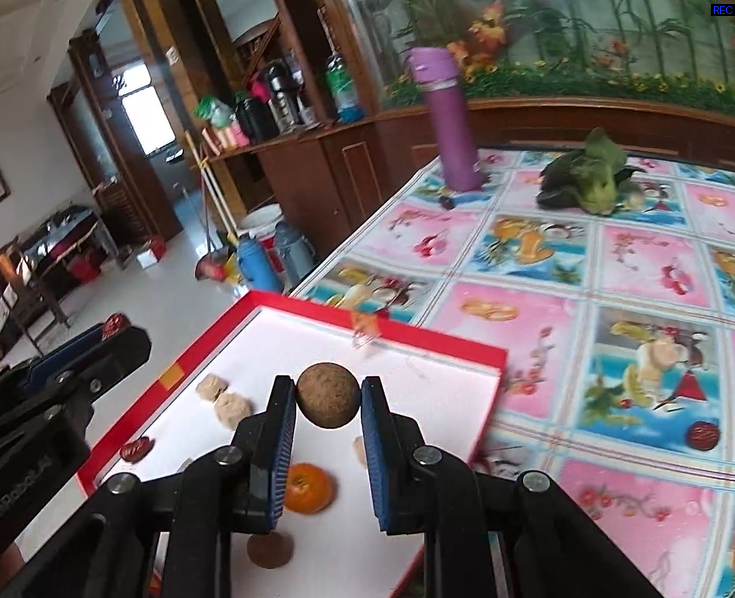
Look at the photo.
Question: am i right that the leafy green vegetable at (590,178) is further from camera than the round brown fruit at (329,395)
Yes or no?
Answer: Yes

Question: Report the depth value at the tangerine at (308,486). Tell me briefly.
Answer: Looks like 0.185 m.

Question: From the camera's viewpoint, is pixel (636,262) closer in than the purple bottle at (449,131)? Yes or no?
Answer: Yes

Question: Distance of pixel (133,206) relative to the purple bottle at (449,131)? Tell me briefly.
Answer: Around 3.671 m.

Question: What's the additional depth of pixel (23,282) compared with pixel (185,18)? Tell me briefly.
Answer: Roughly 0.584 m farther from the camera.

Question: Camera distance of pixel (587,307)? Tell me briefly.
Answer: Estimated at 0.276 m.

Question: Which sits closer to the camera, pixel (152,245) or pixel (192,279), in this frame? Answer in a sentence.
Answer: That's pixel (192,279).

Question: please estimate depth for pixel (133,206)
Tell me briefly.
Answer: 3.051 m, roughly.

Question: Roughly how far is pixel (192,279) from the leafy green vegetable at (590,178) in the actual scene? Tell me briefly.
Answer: Approximately 2.446 m.

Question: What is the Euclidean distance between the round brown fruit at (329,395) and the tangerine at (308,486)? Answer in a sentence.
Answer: I'd say 0.107 m.

